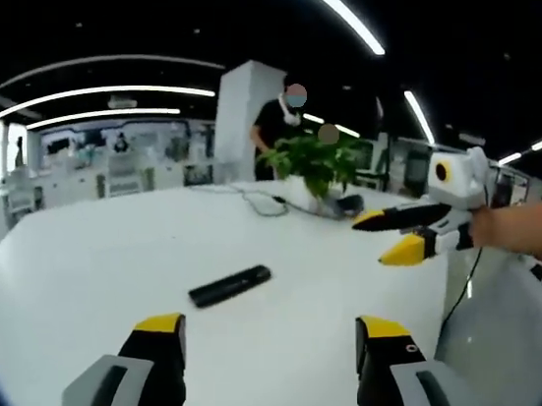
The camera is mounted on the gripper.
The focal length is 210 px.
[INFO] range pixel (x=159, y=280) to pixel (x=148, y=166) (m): 2.5
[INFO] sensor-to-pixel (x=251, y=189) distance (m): 1.1
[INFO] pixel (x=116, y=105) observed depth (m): 3.0
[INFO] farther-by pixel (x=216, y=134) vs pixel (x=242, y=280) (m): 3.2
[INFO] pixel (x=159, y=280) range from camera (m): 0.3
